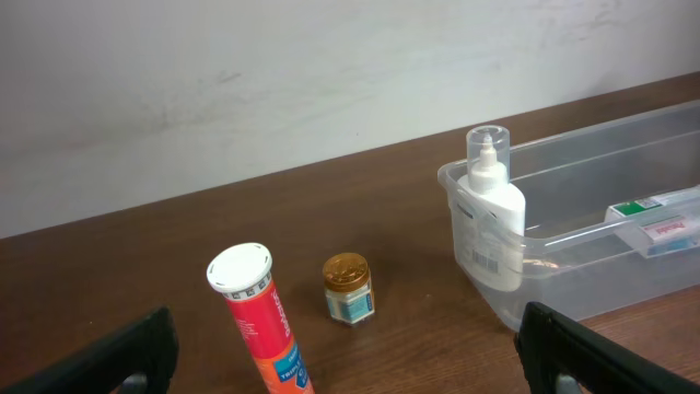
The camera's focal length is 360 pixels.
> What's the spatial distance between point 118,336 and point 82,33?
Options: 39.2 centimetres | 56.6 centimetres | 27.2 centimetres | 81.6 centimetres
56.6 centimetres
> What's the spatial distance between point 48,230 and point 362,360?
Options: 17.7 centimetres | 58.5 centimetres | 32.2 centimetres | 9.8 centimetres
58.5 centimetres
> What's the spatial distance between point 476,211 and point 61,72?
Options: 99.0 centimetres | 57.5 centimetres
57.5 centimetres
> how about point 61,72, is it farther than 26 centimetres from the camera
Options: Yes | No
Yes
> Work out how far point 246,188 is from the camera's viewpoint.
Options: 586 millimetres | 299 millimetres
586 millimetres
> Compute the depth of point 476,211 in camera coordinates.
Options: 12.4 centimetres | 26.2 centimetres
26.2 centimetres
